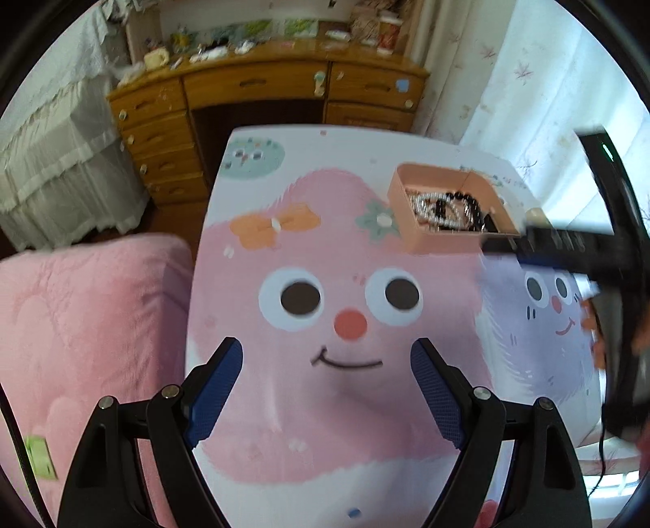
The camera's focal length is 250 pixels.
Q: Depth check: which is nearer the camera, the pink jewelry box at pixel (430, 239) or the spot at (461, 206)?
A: The pink jewelry box at pixel (430, 239).
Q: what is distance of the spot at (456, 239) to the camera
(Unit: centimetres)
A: About 26.7 centimetres.
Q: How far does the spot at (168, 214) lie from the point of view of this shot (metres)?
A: About 1.054 metres.
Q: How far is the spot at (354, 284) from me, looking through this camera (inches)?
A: About 10.6 inches.
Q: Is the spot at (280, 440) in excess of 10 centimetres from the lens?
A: Yes.
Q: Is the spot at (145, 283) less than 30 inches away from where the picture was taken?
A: Yes.
